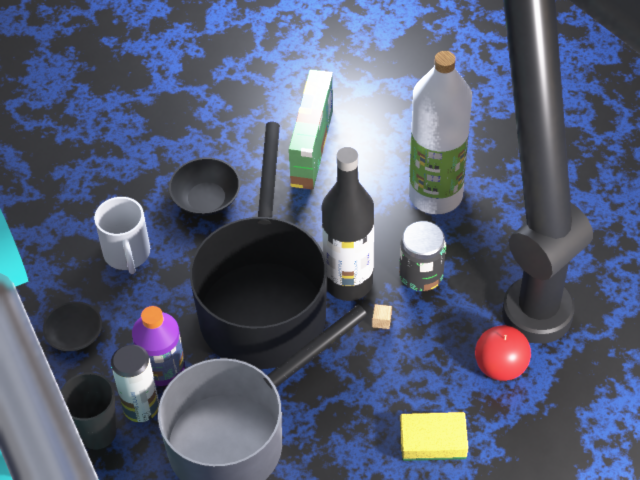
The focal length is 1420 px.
Q: What's the depth to the cube near 381,316? Measure in feet. Number only.
A: 7.0
Q: Estimate depth: the box near 311,129. Measure in feet. Number only.
A: 7.4
Q: Of the jar near 422,256 and point 7,295, which sits deeper in the scene?
A: jar near 422,256
Q: Could you estimate how far point 458,166 is from the camera? Measure in feet. Number only.
A: 7.2
Q: Distance of the cup near 90,403 from the lens? Measure in feet. Number only.
A: 6.7
